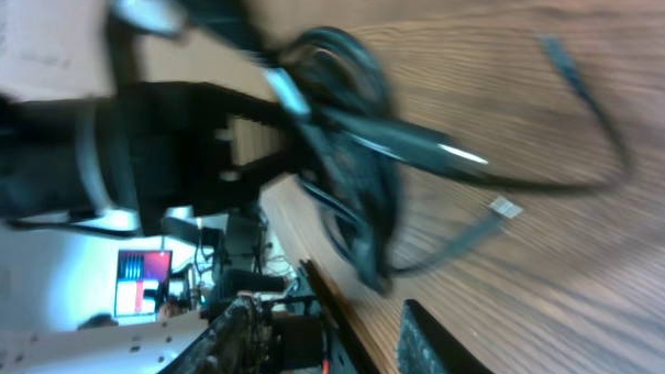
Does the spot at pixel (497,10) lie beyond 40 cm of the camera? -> no
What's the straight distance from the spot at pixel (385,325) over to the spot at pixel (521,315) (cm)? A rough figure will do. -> That's roughly 17 cm.
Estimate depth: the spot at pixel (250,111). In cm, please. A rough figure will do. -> I'd say 18 cm.
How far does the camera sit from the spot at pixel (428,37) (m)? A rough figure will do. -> It's 0.36 m away.
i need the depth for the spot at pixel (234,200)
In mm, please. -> I'd say 183 mm.
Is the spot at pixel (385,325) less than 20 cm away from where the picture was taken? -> no
